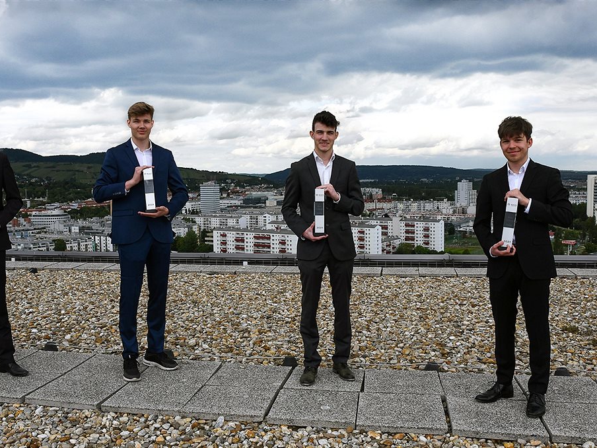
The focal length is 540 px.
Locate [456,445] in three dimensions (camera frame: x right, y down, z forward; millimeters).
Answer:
(893, 1258, 3128)

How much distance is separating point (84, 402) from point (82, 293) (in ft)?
16.7

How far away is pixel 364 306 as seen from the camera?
725 centimetres

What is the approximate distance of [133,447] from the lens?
3.08 metres

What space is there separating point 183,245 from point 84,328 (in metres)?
18.7

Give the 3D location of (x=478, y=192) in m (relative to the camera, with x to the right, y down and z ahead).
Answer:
(1.13, -0.20, 3.48)

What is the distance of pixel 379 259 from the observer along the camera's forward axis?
34.8 feet

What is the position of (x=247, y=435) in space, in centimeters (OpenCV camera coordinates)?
(-30, 127, 321)

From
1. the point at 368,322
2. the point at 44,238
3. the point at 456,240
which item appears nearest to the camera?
the point at 368,322

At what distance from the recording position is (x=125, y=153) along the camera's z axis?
13.1ft

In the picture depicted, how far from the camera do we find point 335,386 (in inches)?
154

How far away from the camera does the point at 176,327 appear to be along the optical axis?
6.17m

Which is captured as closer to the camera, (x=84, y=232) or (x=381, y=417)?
(x=381, y=417)

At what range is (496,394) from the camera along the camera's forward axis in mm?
3662

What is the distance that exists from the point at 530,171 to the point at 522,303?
0.85 m

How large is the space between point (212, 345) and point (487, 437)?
2.98 metres

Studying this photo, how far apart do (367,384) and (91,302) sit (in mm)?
4979

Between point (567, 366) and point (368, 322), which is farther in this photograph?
point (368, 322)

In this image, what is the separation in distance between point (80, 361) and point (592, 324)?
5586 mm

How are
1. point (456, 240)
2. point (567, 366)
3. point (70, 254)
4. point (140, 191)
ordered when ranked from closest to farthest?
point (140, 191) → point (567, 366) → point (70, 254) → point (456, 240)

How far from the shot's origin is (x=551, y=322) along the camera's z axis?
253 inches

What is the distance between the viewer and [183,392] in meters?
3.75

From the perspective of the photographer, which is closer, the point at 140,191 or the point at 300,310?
the point at 140,191
